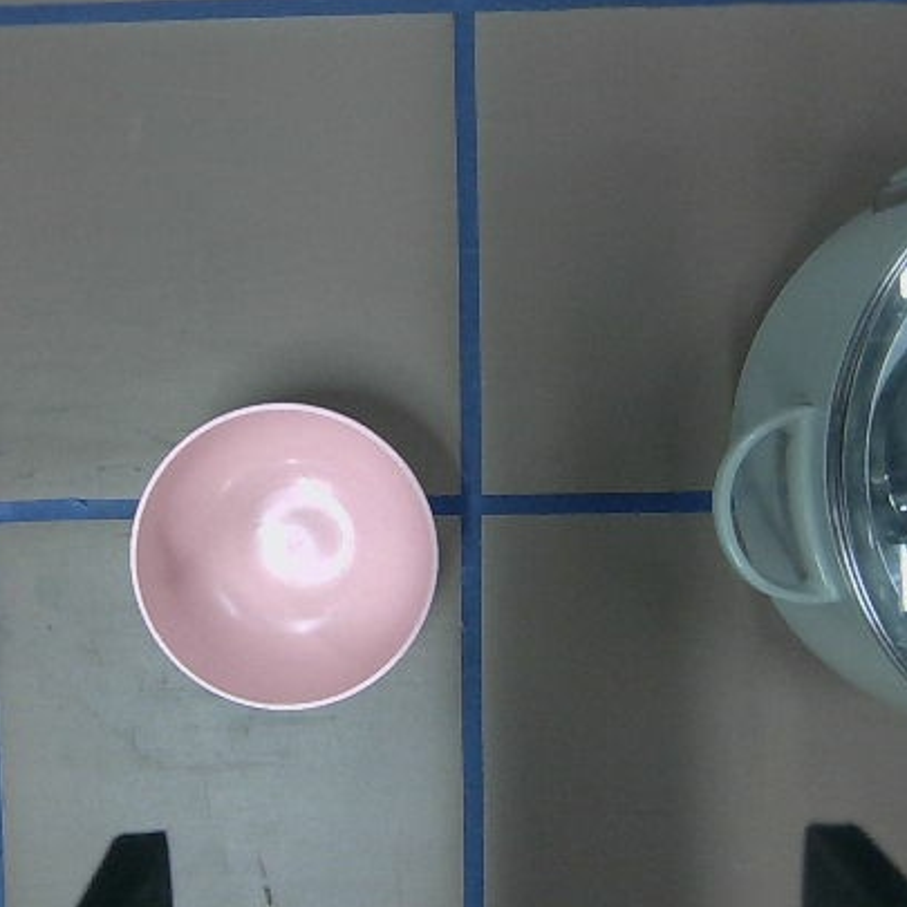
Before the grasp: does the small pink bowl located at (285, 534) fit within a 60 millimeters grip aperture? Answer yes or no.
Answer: No
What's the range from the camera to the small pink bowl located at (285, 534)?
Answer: 50.0 centimeters
